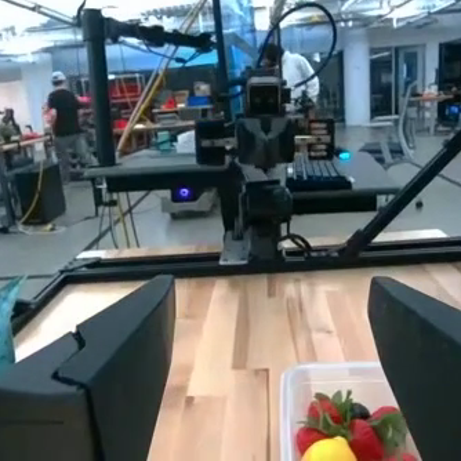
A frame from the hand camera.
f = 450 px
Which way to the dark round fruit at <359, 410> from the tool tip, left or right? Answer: right
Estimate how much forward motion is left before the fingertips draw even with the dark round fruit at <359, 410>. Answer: 23.0 centimetres
